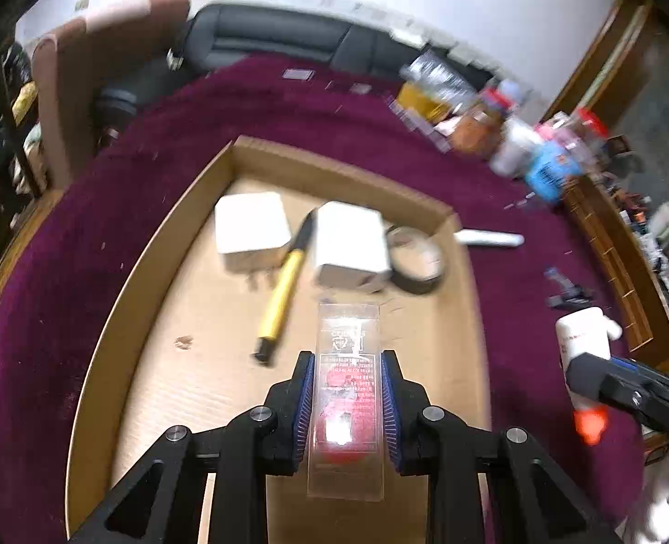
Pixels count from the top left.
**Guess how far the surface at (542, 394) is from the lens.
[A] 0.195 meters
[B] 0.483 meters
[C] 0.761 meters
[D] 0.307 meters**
A

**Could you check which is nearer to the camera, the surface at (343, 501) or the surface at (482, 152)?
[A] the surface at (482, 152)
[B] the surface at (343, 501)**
B

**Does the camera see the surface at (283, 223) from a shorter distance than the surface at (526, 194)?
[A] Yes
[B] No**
A

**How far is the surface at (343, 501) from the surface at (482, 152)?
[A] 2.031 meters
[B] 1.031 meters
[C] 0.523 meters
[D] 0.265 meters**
C

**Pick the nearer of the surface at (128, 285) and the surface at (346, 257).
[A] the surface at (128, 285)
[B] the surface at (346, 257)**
A

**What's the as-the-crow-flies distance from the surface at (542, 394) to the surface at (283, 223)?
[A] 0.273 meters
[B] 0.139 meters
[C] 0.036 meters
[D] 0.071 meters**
A

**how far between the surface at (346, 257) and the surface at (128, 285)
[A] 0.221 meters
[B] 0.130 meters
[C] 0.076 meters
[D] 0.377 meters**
B

